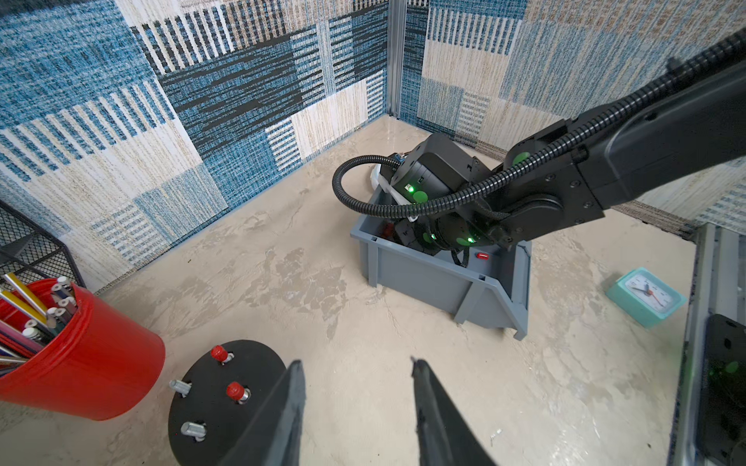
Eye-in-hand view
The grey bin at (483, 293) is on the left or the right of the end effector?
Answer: The answer is right.
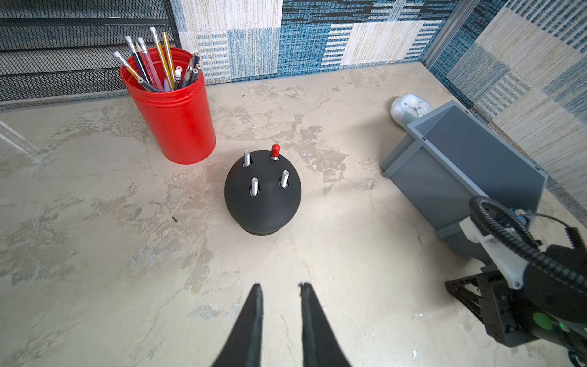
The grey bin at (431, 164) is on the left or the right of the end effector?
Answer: The answer is right.
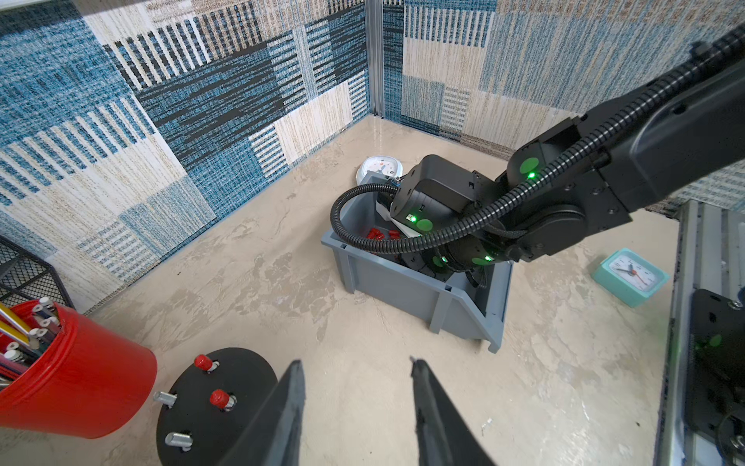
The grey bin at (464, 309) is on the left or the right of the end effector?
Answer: The answer is right.
